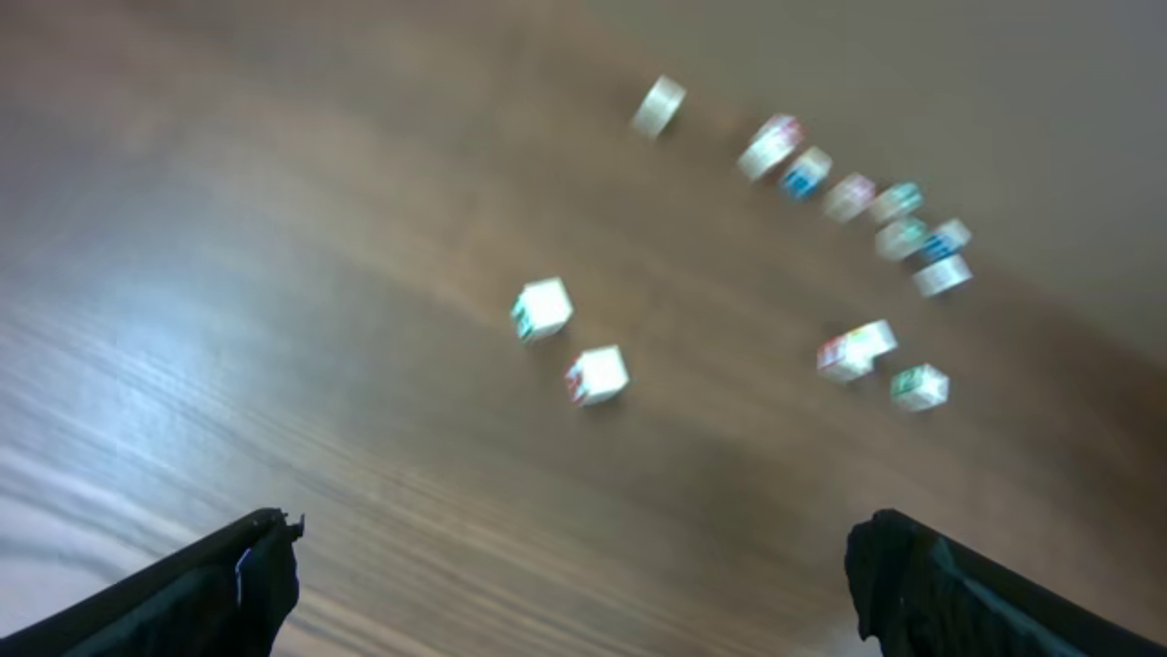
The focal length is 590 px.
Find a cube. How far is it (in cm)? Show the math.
Position in the image: (597, 373)
Endpoints: (568, 382), (625, 368)
Span in pixels = sqrt((625 - 568)^2 + (382 - 368)^2) = 59 px
Actual span ≈ 4.3 cm
Depth = focal length * actual span / span in pixels = 590 * 4.3 / 59 = 43.0 cm
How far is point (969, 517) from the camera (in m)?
0.548
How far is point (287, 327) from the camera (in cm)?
38.0
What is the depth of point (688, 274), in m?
0.527
